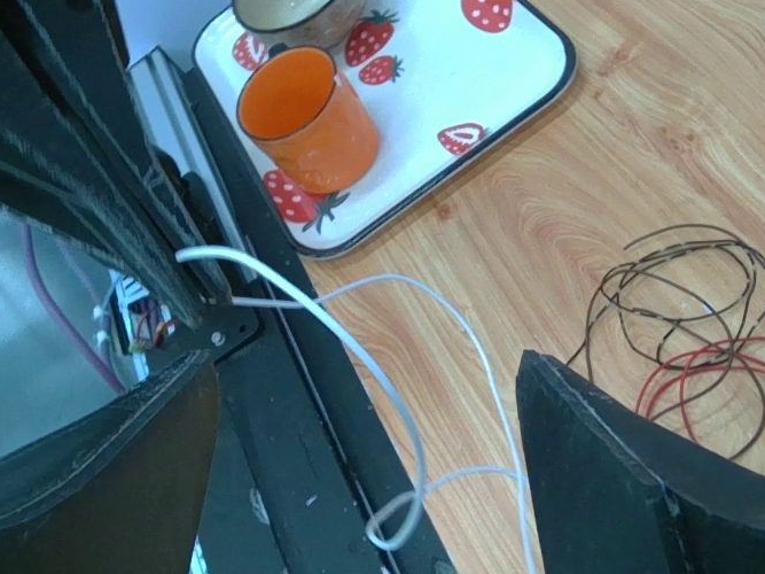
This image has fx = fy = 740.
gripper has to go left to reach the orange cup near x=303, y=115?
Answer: yes
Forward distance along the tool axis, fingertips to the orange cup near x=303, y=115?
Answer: 37.4 centimeters
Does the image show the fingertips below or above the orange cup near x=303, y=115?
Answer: below
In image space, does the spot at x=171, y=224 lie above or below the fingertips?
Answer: above
